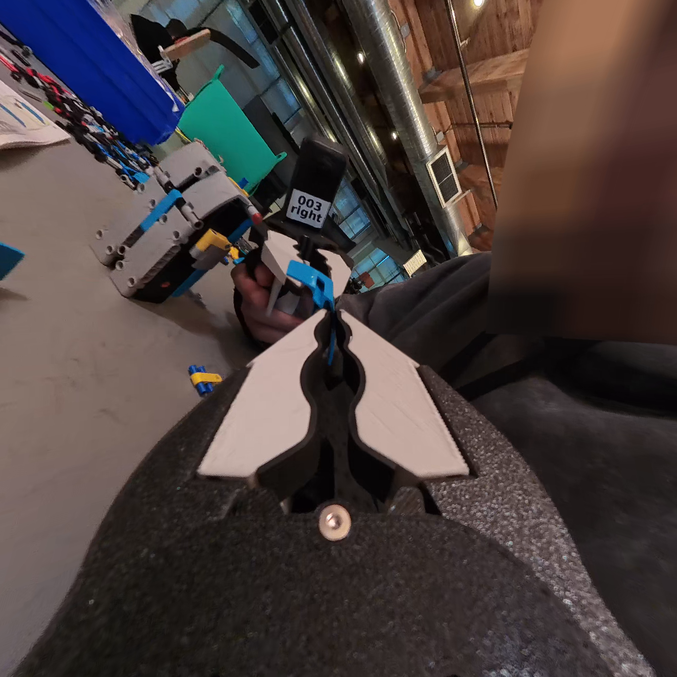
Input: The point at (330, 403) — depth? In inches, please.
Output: 14.1 inches.
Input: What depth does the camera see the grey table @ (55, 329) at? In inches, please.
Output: 5.8 inches.
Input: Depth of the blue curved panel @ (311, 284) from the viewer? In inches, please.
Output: 5.4 inches.
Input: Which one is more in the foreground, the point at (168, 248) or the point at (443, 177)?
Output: The point at (168, 248).
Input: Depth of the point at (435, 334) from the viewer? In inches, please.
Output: 13.6 inches.
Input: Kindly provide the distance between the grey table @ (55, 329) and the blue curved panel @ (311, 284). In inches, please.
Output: 5.3 inches.
